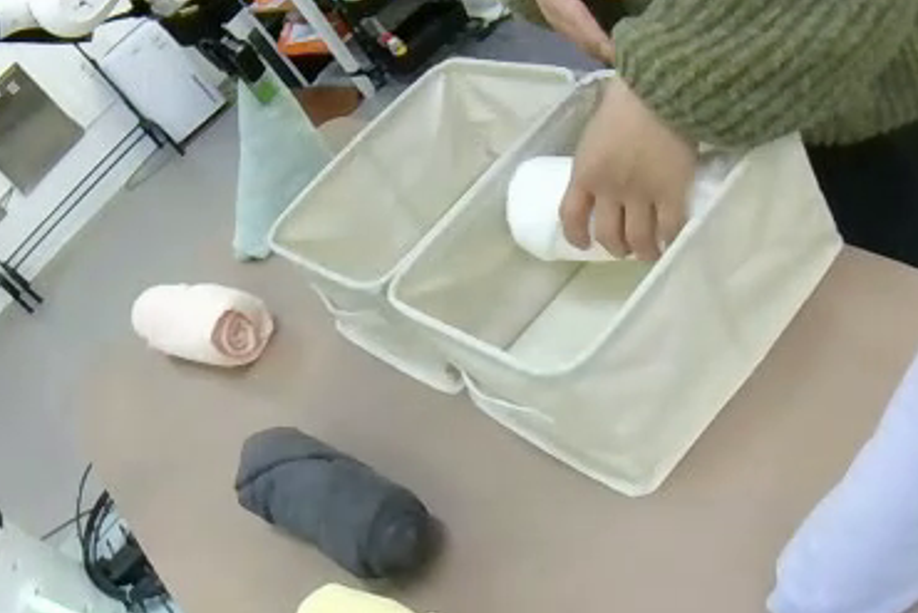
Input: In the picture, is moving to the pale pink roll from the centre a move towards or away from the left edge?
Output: towards
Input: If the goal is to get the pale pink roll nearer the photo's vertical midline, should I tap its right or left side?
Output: left
